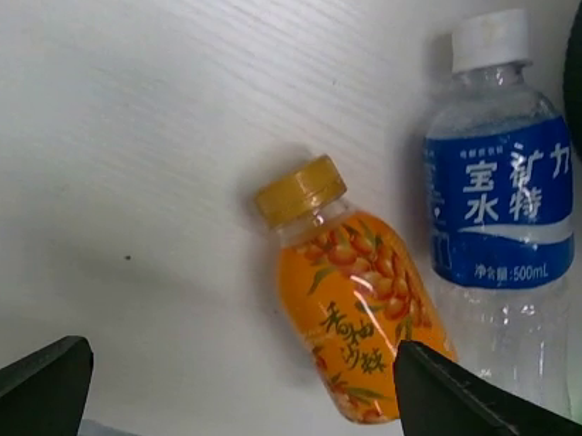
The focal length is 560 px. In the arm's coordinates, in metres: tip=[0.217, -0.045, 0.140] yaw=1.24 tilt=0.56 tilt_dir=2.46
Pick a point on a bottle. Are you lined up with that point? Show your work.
Bottle: at (353, 296)
Going straight down, the gripper lands at: (194, 228)
Gap right in the image ≈ 0.059 m
Gap up in the image ≈ -0.017 m
Image right, in the arm's axes = (cos(yaw), sin(yaw)) = (cos(1.24), sin(1.24)) = (0.325, 0.946)
Image up, in the arm's axes = (-sin(yaw), cos(yaw)) = (-0.946, 0.325)
Move = gap right × image right + gap up × image up = 0.059 × (0.325, 0.946) + (-0.017) × (-0.946, 0.325) = (0.035, 0.050) m
New position = tip + move = (0.217, -0.045) + (0.035, 0.050) = (0.252, 0.005) m
Length of the move = √(0.035² + 0.050²) = 0.061 m
Lined up (within 0.02 m)? 0.061 ≥ 0.02, so no
